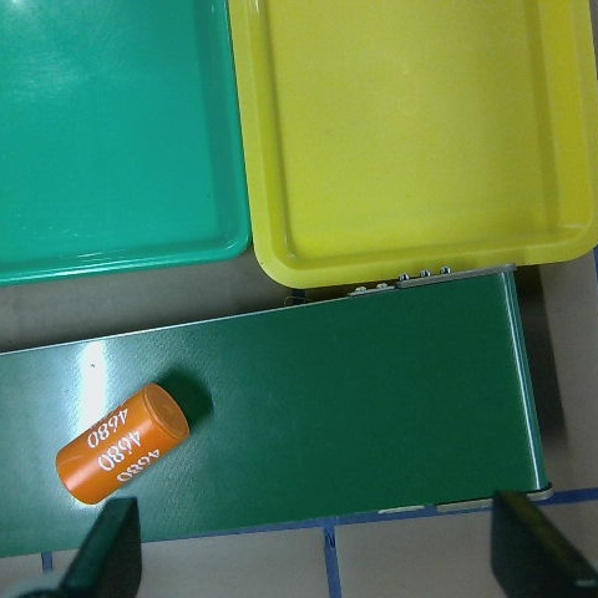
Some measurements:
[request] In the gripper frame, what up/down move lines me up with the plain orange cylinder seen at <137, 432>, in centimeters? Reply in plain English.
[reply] It's 5.8 cm down in the gripper's frame.
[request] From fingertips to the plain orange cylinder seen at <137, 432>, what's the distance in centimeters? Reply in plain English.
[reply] About 25.5 cm straight-line.
